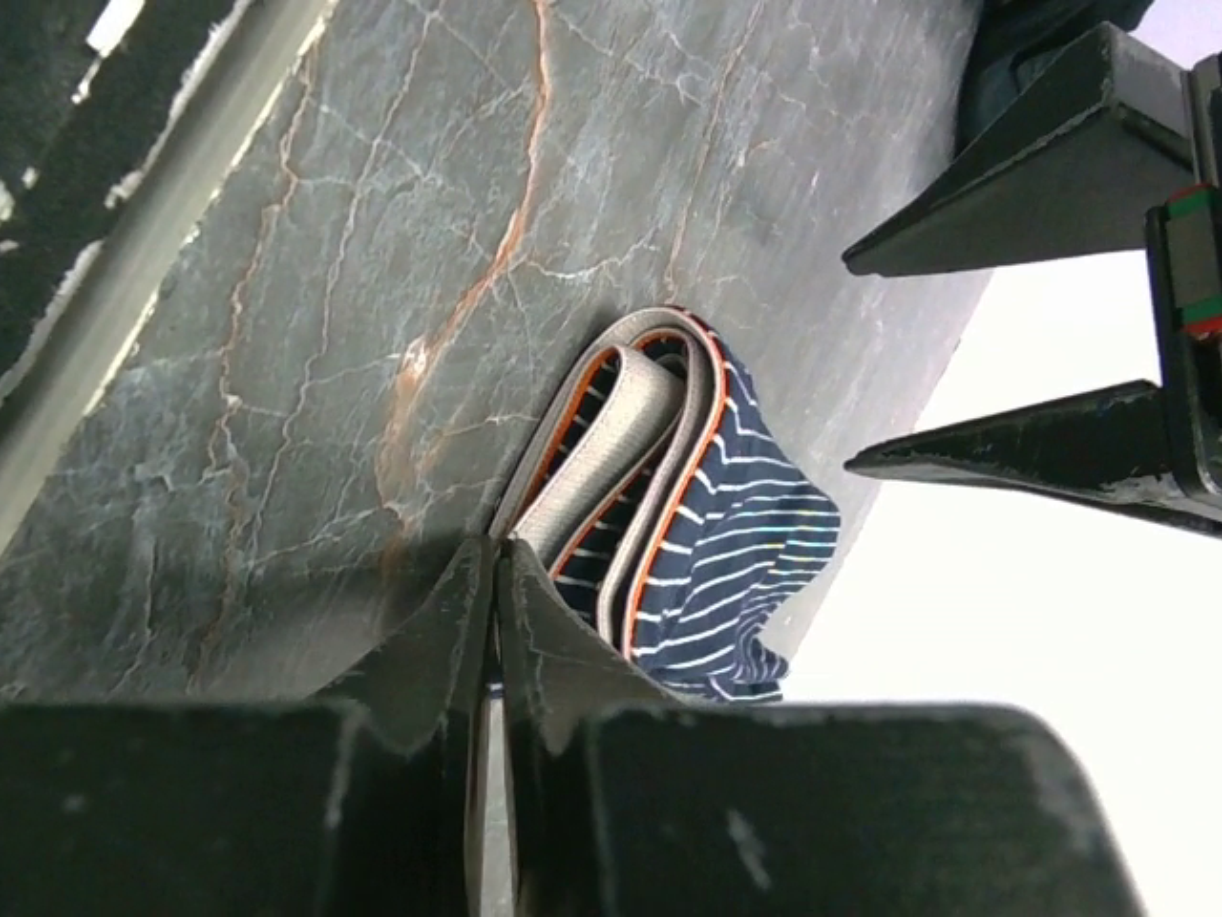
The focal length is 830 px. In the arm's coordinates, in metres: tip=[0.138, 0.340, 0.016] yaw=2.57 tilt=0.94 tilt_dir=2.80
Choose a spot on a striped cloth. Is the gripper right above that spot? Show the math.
Striped cloth: pixel (678, 526)
Going straight down, the gripper lands at: (463, 536)
Gap right in the image ≈ 0.031 m
Gap up in the image ≈ -0.006 m
Image right, in the arm's axes = (cos(yaw), sin(yaw)) = (cos(2.57), sin(2.57)) = (-0.841, 0.541)
Image up, in the arm's axes = (-sin(yaw), cos(yaw)) = (-0.541, -0.841)
Move = gap right × image right + gap up × image up = 0.031 × (-0.841, 0.541) + (-0.006) × (-0.541, -0.841) = (-0.023, 0.022) m
New position = tip + move = (0.138, 0.340) + (-0.023, 0.022) = (0.115, 0.362) m
Length of the move = √((-0.023)² + 0.022²) = 0.032 m
Lined up (within 0.02 m)? 0.032 ≥ 0.02, so no
